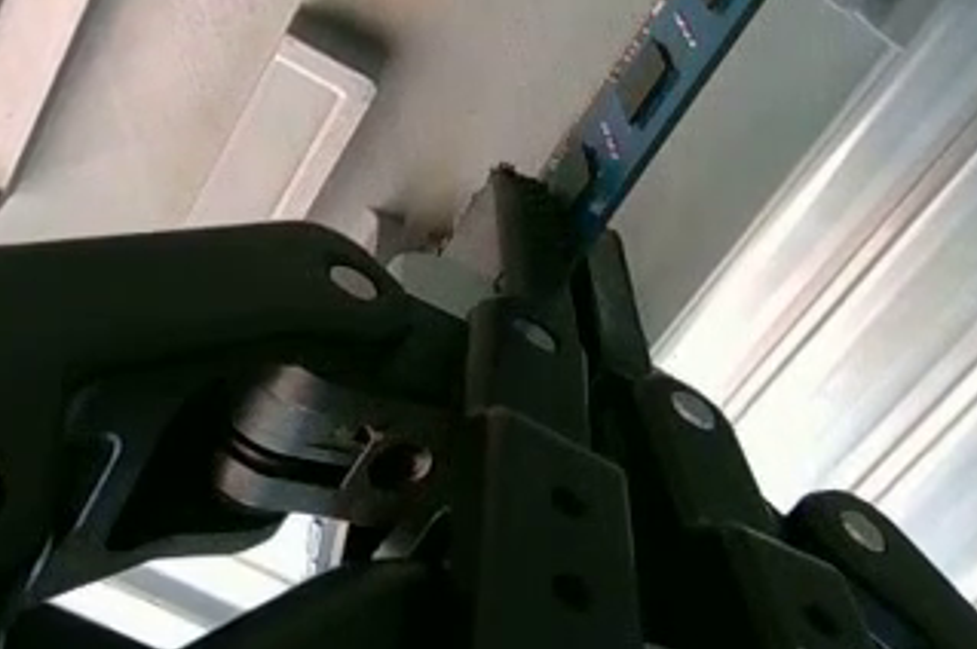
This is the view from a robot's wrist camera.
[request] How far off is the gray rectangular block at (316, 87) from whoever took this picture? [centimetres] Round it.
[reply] 20
